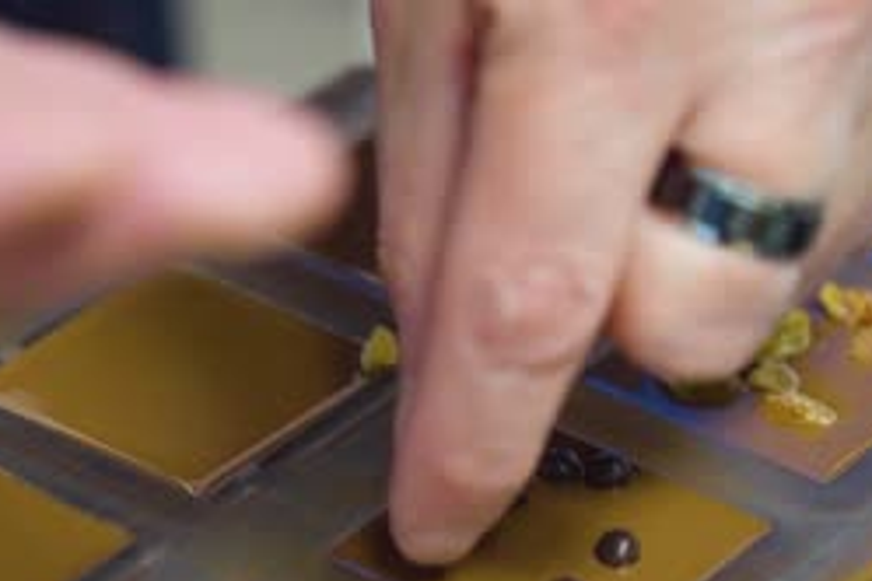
Could you estimate how far the silver ring at pixel <737, 211> is from the camera? (in inches)
Answer: 19.0 inches, roughly.
Could you estimate how far the point at <162, 187> is from the camera? (in inches)
Answer: 14.8 inches, roughly.
Could you estimate how far the point at <618, 22> is from the camera? (in inches)
Answer: 18.5 inches, roughly.
Could you estimate how far the point at <369, 533> is from the camera? (in inches)
Answer: 20.9 inches, roughly.
